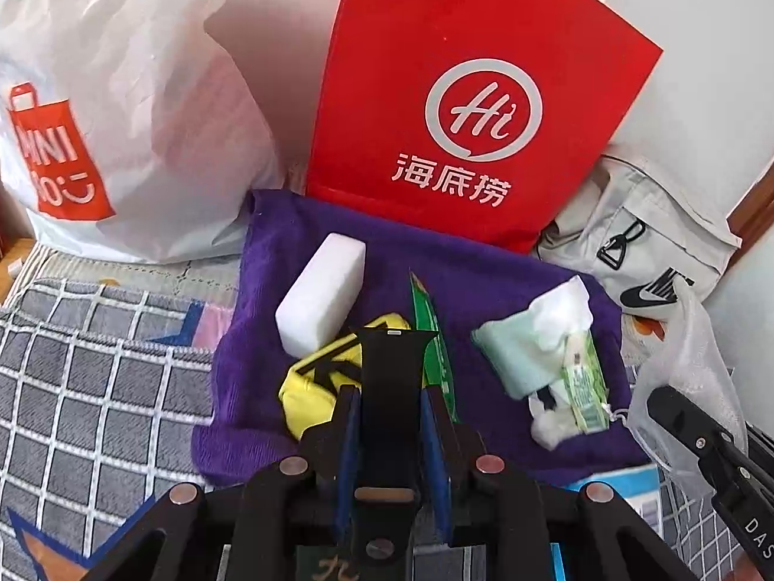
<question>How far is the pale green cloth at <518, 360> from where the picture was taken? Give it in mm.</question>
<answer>around 278mm</answer>
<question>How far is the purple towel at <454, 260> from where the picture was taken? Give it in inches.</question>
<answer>around 12.9in</answer>
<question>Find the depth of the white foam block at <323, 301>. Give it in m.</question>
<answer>around 0.225m</answer>
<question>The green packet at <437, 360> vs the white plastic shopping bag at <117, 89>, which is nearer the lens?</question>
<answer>the white plastic shopping bag</answer>
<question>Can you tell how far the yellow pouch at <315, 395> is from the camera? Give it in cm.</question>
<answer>around 19.5cm</answer>
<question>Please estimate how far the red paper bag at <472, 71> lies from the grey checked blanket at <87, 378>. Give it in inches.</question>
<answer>around 13.5in</answer>
